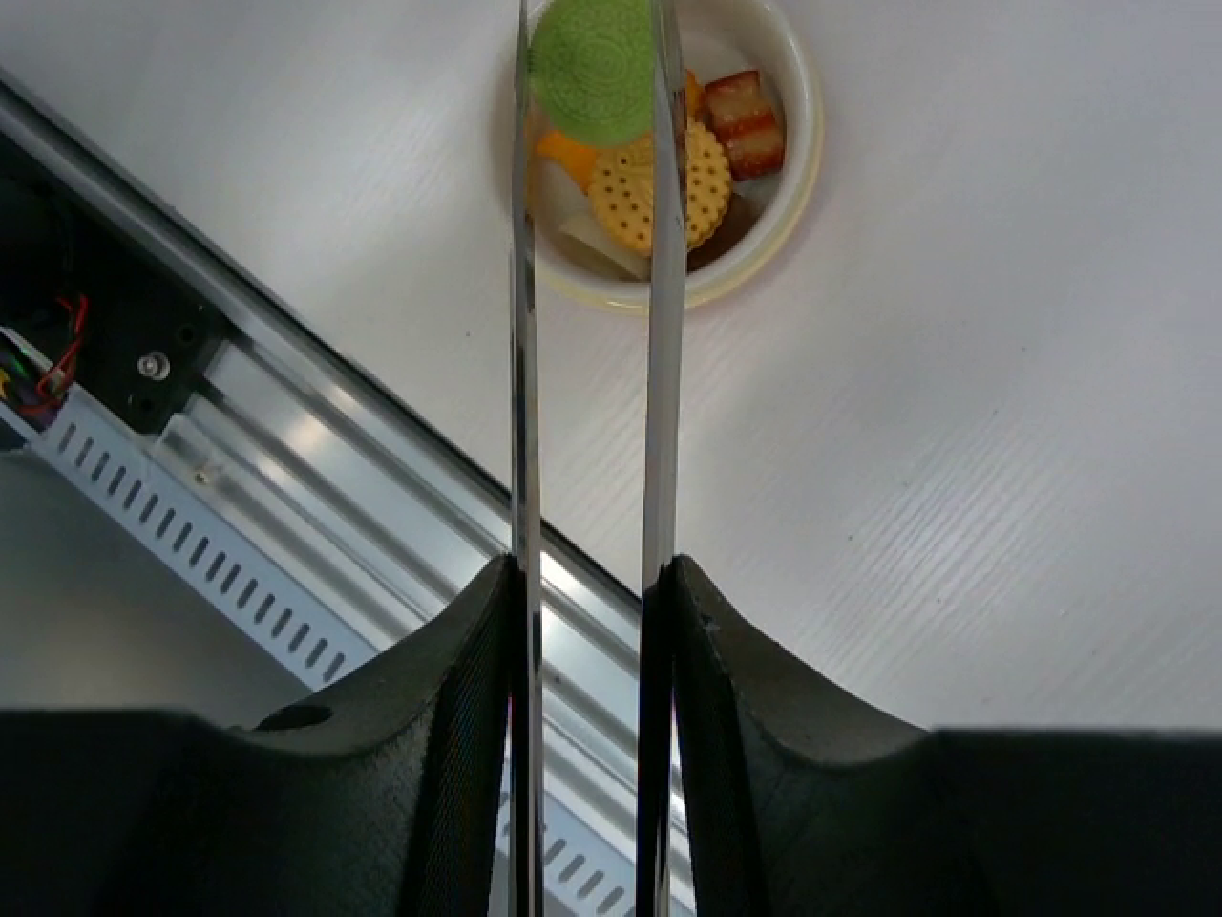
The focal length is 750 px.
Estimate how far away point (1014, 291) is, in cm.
27.2
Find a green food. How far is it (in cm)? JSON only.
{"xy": [592, 46], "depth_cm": 19.4}
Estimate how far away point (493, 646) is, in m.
0.099
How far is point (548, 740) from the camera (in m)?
0.332
